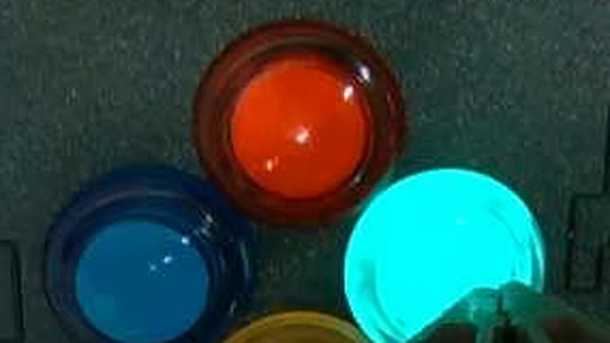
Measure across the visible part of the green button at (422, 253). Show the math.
Physical size ≈ 3.2 cm
Endpoints: (346, 287), (528, 207)
Size in pixels = √((528 − 346)² + (287 − 207)²) = 199 px
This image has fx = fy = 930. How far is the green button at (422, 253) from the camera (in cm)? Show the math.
Depth = focal length × physical size / size in pixels = 930 × 3.2 / 199 = 15.0 cm
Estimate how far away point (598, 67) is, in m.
0.149
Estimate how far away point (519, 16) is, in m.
0.146
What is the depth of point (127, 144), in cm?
14.3
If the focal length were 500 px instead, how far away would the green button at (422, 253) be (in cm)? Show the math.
Depth = focal length × physical size / size in pixels = 500 × 3.2 / 199 = 8.0 cm
